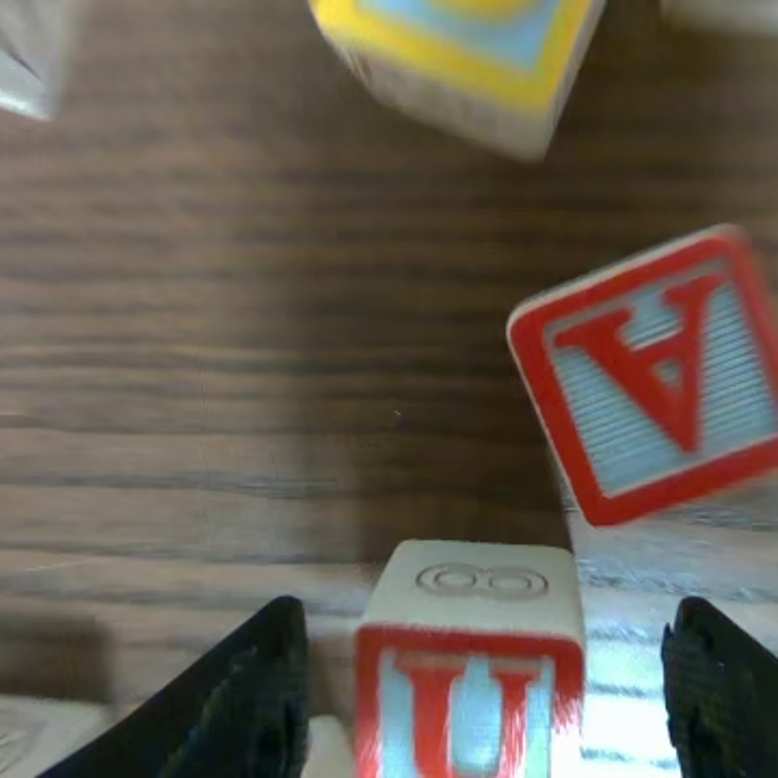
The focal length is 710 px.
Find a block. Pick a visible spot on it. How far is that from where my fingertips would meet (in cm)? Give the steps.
Where the fingertips would meet: pixel (473, 638), depth ≈ 9.5 cm
Block: pixel (472, 629), depth ≈ 8.9 cm
Forward = object depth − fingertip depth = 8.9 − 9.5 = -0.6 cm
Right of the fingertips ≈ 0.0 cm
Down from the fingertips ≈ -0.3 cm
Total distance = √(forward² + right² + down²) = √((-0.6)² + 0.0² + (-0.3)²) = 0.7 cm
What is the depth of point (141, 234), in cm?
11.6
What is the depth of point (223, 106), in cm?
11.2
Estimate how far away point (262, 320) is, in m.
0.12
